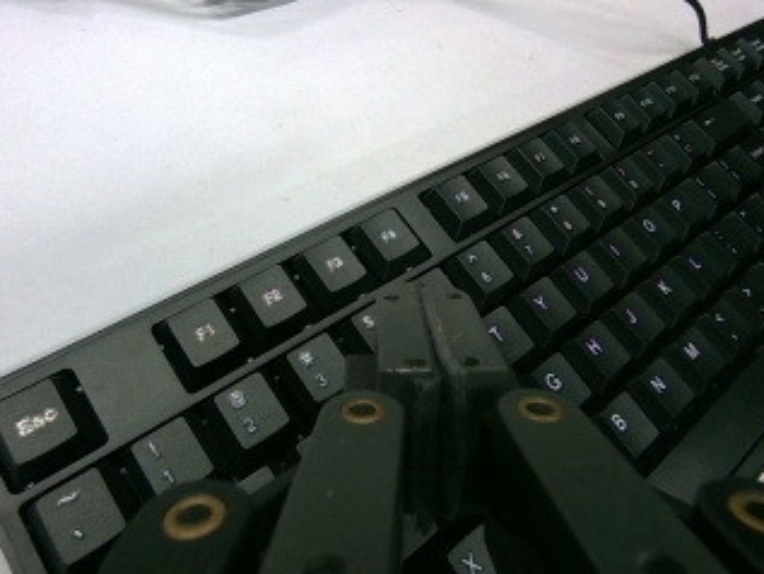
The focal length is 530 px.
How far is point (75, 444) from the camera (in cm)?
10.8
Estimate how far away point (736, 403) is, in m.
0.152
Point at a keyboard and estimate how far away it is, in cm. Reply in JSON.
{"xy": [654, 235], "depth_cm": 17.4}
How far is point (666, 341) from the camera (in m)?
0.160
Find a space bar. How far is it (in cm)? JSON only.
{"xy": [704, 459], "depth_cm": 14.1}
